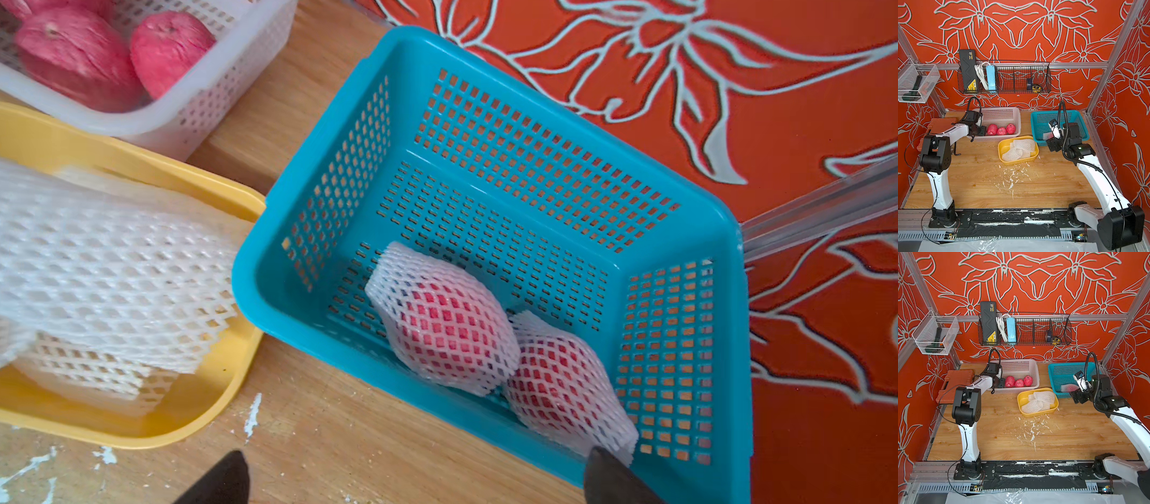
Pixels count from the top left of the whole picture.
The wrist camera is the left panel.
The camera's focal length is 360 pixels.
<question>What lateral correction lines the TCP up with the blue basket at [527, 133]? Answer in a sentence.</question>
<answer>Laterally, the blue basket at [527, 133] lies away from the gripper tips by 3.8 in to the right.</answer>
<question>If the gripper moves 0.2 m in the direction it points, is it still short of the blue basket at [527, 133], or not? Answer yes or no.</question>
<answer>Yes</answer>
